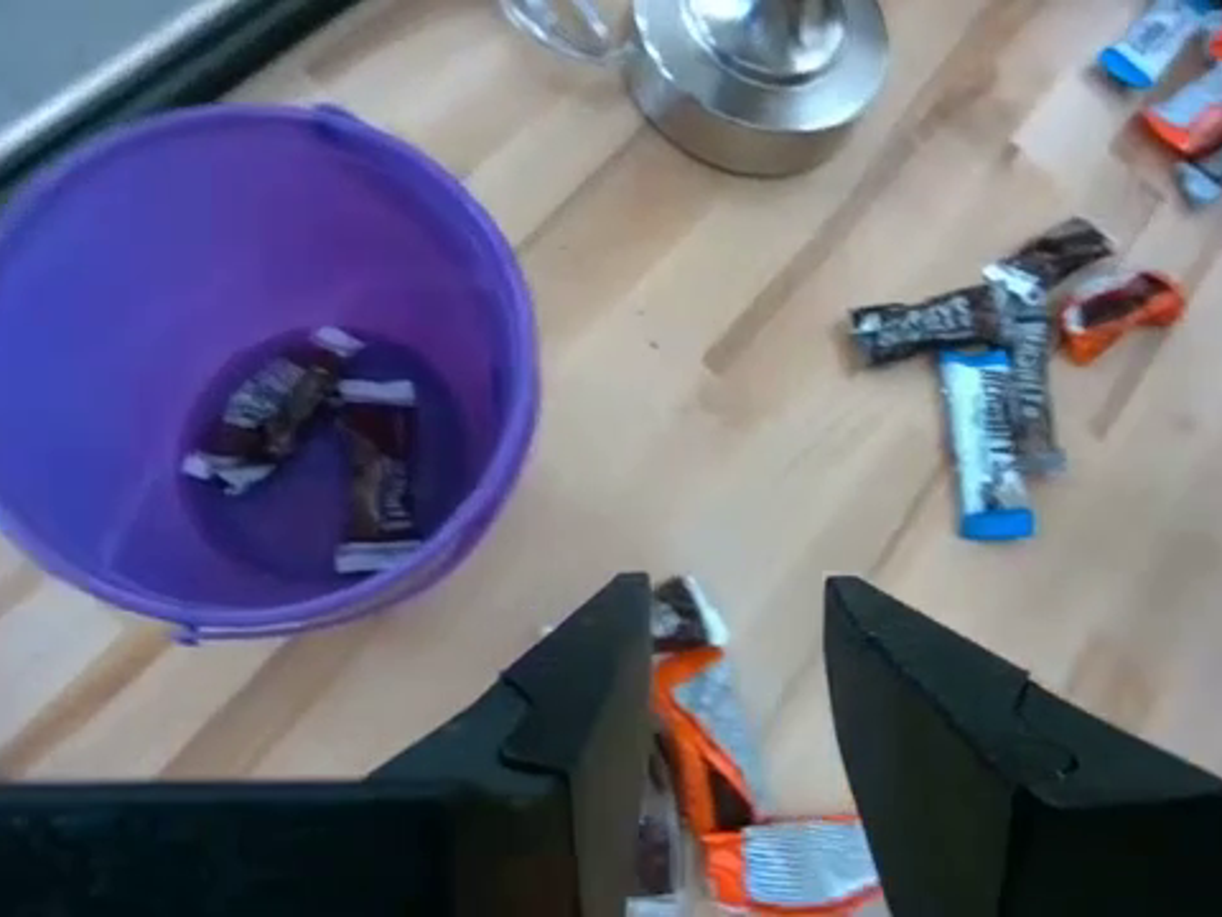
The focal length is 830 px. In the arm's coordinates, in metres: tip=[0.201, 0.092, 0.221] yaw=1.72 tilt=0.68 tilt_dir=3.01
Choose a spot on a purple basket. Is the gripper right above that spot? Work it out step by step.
Purple basket: at (230, 383)
Spot straight below the gripper: (569, 683)
Error right in the picture ~ -0.136 m
Error up in the picture ~ 0.110 m
Picture right, in the arm's axes = (cos(yaw), sin(yaw)) = (cos(1.72), sin(1.72)) = (-0.149, 0.989)
Picture up, in the arm's axes = (-sin(yaw), cos(yaw)) = (-0.989, -0.149)
Move = error right * picture right + error up * picture up = -0.136 * (-0.149, 0.989) + 0.110 * (-0.989, -0.149) = (-0.089, -0.151) m
Target = tip + move = (0.201, 0.092) + (-0.089, -0.151) = (0.112, -0.059) m
Length of the move = sqrt((-0.089)**2 + (-0.151)**2) = 0.175 m
Lined up (within 0.02 m)? 0.175 >= 0.02, so no
